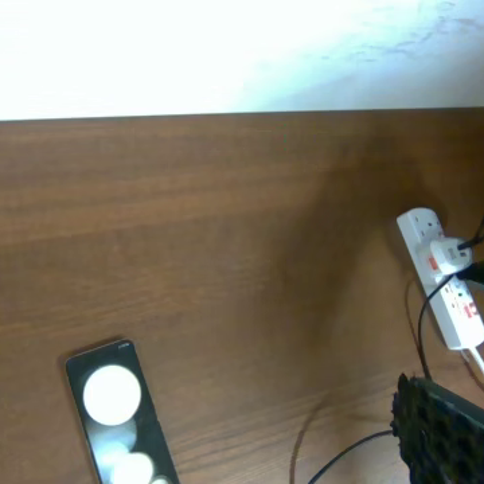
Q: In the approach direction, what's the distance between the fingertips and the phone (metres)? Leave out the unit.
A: 0.222
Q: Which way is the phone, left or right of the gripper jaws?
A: left
